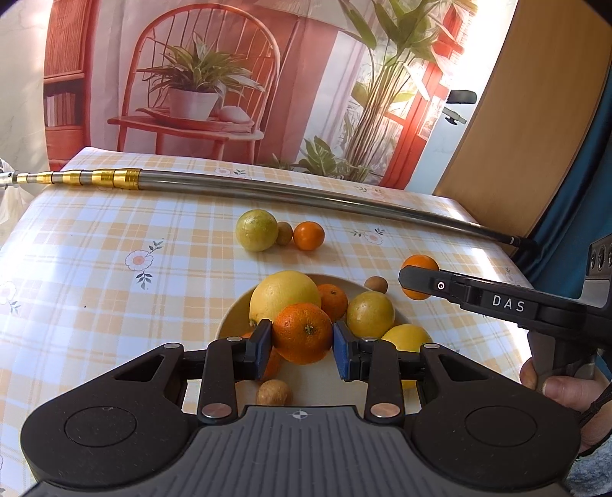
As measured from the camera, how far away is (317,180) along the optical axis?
528mm

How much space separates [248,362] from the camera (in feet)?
0.320

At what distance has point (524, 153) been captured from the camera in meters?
0.543

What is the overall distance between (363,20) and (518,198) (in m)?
0.631

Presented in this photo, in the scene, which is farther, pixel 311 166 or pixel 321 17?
pixel 311 166

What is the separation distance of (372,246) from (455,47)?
0.725 meters

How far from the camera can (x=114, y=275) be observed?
0.794 feet

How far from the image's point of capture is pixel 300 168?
2.772 ft

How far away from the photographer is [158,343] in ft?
0.687

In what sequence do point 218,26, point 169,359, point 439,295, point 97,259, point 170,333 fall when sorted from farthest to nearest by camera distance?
point 218,26, point 97,259, point 170,333, point 439,295, point 169,359

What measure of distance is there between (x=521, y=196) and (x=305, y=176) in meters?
0.597

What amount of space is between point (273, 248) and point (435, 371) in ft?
0.915

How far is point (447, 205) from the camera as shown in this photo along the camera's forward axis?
0.651 m

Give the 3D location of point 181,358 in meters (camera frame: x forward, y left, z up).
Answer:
(0.088, 0.041, -0.034)

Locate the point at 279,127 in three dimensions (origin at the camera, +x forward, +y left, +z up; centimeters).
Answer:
(74.7, 5.7, 37.0)

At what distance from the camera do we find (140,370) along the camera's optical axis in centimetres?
7.7

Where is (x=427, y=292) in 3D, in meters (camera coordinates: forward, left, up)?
(0.194, -0.093, -0.025)

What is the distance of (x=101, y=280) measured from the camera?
9.12 inches

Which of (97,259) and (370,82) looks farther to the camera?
(370,82)

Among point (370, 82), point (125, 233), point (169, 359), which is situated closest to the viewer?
point (169, 359)

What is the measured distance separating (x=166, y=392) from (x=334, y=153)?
2.755 ft

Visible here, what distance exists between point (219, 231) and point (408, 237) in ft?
1.003

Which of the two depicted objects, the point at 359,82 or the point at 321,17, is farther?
the point at 359,82
